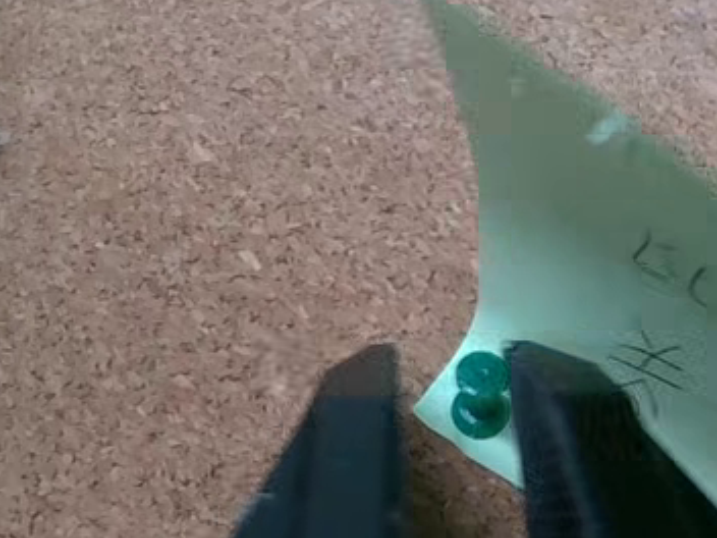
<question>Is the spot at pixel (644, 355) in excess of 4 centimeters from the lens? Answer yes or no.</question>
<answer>Yes.</answer>
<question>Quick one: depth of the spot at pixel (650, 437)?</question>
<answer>It's 7.5 centimeters away.</answer>
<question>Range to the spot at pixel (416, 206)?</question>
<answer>Looks like 13.5 centimeters.</answer>
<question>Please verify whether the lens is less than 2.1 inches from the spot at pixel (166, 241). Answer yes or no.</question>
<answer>No.</answer>
